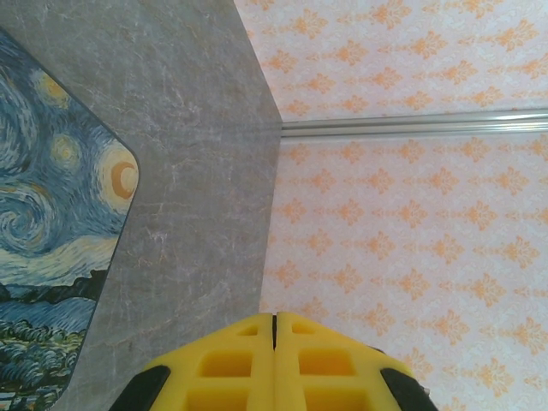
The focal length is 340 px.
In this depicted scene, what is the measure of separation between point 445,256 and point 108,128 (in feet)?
2.128

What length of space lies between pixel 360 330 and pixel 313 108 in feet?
1.560

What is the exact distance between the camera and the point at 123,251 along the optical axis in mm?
284

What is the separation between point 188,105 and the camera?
1.242 ft

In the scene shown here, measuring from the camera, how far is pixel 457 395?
1.857 feet

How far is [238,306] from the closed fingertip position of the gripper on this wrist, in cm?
46.1

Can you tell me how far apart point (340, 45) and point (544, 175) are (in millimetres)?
468

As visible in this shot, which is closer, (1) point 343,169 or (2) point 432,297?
(2) point 432,297

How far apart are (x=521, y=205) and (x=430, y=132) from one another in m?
0.226

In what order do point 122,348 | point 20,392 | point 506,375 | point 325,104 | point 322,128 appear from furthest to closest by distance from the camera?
point 322,128
point 325,104
point 506,375
point 122,348
point 20,392

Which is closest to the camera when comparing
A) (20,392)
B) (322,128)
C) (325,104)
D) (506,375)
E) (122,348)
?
(20,392)

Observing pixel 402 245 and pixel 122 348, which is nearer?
pixel 122 348

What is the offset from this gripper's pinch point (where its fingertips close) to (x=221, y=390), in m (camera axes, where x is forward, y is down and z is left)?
(-0.036, -0.003, 0.010)

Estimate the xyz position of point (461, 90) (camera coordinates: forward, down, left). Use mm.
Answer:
(641, -223, -367)

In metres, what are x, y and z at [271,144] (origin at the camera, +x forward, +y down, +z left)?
(0.698, -0.128, -0.004)

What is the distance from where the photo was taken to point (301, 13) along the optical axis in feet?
1.712

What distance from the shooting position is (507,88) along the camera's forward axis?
622 mm

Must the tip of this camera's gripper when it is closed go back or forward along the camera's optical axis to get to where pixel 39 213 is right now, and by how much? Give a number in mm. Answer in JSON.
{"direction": "forward", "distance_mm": 39}

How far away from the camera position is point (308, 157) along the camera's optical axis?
0.792 m

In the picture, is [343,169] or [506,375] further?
[343,169]

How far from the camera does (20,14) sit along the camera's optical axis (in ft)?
0.649

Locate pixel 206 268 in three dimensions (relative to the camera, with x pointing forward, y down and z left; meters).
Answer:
(0.431, 0.079, 0.081)

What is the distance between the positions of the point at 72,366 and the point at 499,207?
732 mm

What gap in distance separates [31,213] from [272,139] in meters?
0.593

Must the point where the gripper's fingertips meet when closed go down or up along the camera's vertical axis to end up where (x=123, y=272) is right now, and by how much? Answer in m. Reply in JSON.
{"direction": "down", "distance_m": 0.022}

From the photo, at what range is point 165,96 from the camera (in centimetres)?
33.7

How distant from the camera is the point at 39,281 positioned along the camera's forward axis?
134 millimetres
